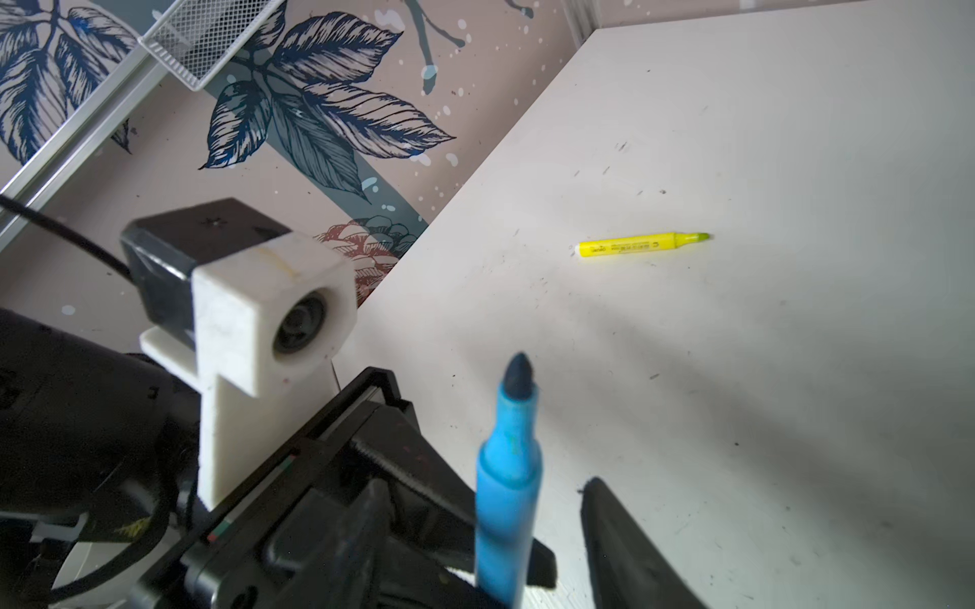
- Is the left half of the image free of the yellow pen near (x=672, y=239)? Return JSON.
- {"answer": "yes"}
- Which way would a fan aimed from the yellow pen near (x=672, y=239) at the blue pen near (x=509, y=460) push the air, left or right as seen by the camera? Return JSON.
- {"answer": "left"}
